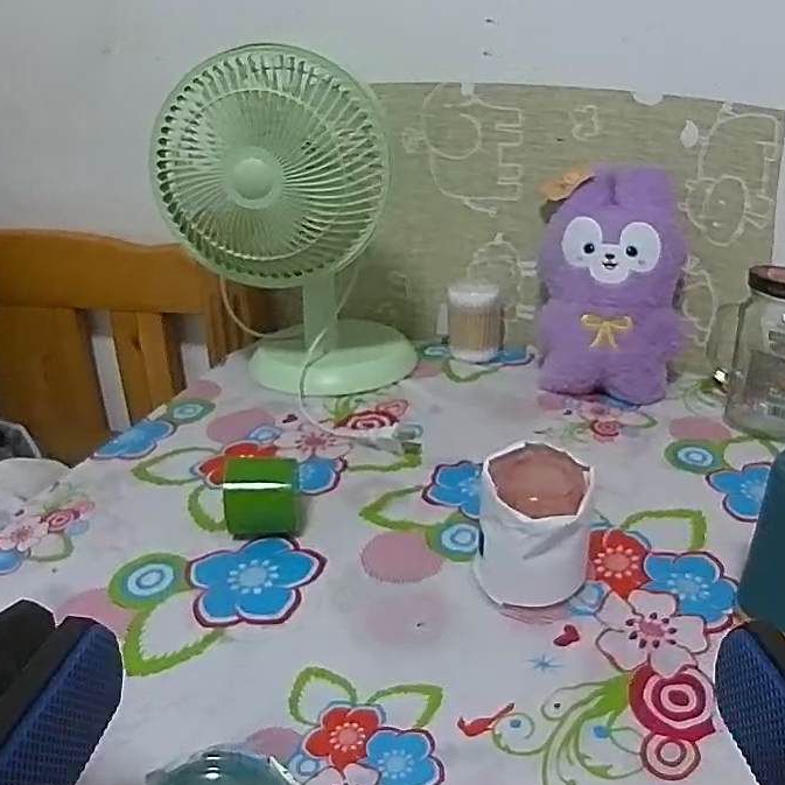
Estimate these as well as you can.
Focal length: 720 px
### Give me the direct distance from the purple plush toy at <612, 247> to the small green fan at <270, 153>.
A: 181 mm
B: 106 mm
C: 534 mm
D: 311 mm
D

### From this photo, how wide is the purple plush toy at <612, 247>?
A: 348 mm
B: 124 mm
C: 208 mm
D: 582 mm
B

